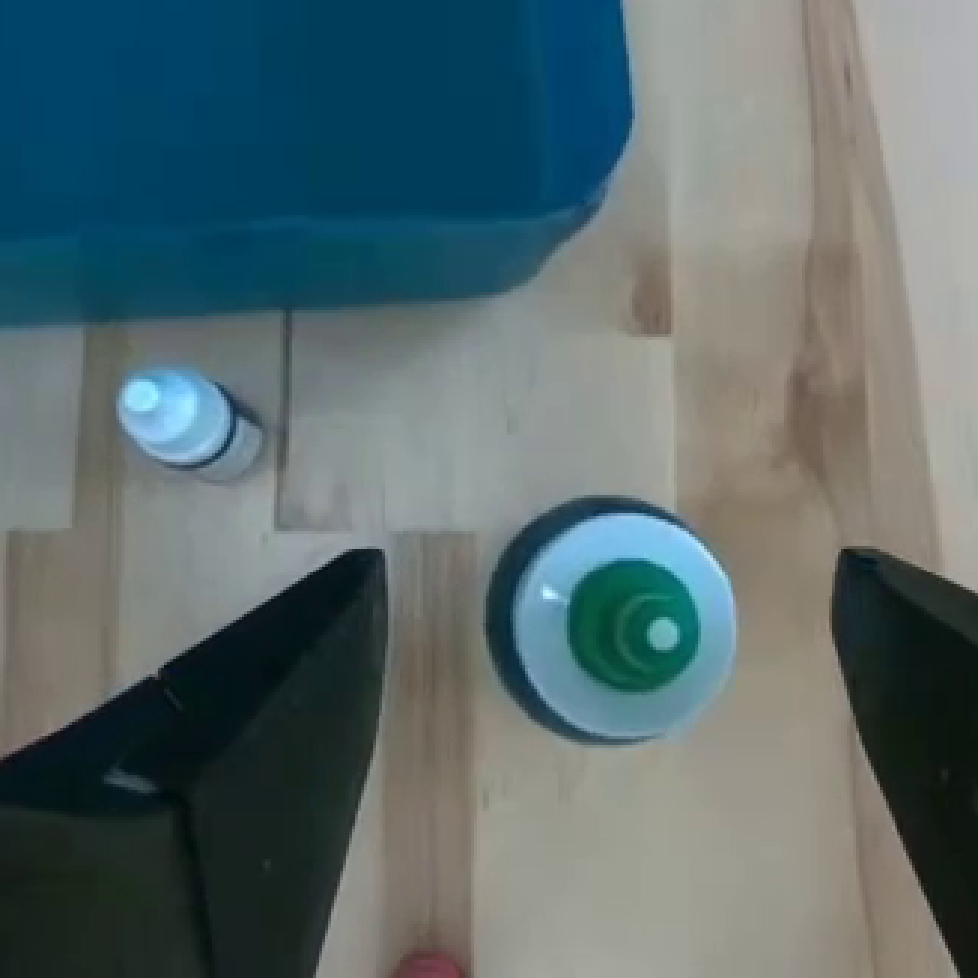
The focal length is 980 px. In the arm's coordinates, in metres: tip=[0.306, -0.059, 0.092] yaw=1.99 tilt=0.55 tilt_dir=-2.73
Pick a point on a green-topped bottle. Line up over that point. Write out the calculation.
Green-topped bottle: at (615, 621)
Going straight down, the gripper lands at: (631, 604)
Error right in the picture ≈ -0.002 m
Error up in the picture ≈ -0.002 m
Picture right, in the arm's axes = (cos(yaw), sin(yaw)) = (cos(1.99), sin(1.99)) = (-0.407, 0.913)
Picture up, in the arm's axes = (-sin(yaw), cos(yaw)) = (-0.913, -0.407)
Move = error right × picture right + error up × picture up = -0.002 × (-0.407, 0.913) + (-0.002) × (-0.913, -0.407) = (0.003, -0.001) m
Target = tip + move = (0.306, -0.059) + (0.003, -0.001) = (0.309, -0.060) m
Distance to move = √(0.003² + (-0.001)²) = 0.003 m
Lined up before the move (within 0.02 m)? 0.003 < 0.02, so yes
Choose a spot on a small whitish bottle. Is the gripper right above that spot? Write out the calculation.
Small whitish bottle: at (189, 418)
Going straight down, the gripper lands at: (631, 604)
Error right in the picture ≈ -0.073 m
Error up in the picture ≈ 0.033 m
Picture right, in the arm's axes = (cos(yaw), sin(yaw)) = (cos(1.99), sin(1.99)) = (-0.407, 0.913)
Picture up, in the arm's axes = (-sin(yaw), cos(yaw)) = (-0.913, -0.407)
Move = error right × picture right + error up × picture up = -0.073 × (-0.407, 0.913) + 0.033 × (-0.913, -0.407) = (0.000, -0.080) m
Target = tip + move = (0.306, -0.059) + (0.000, -0.080) = (0.306, -0.139) m
Distance to move = √(0.000² + (-0.080)²) = 0.080 m
Lined up (within 0.02 m)? 0.080 ≥ 0.02, so no
